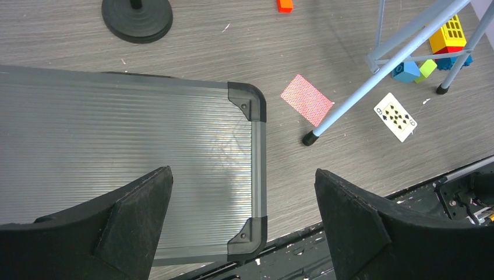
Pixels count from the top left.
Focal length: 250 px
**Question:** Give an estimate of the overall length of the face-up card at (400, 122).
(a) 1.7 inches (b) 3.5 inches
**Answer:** b

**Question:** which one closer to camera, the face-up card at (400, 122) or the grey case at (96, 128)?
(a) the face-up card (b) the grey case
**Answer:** b

